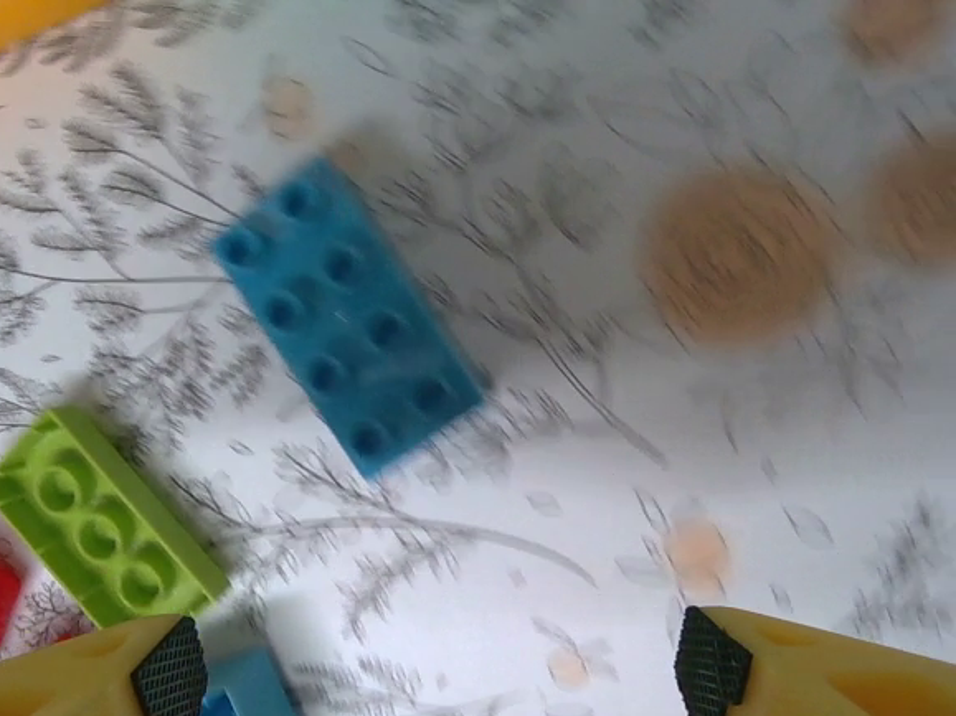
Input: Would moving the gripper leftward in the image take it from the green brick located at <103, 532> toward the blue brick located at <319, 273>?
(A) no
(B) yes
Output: A
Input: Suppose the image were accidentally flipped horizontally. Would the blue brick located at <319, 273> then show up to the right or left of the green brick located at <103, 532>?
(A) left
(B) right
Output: A
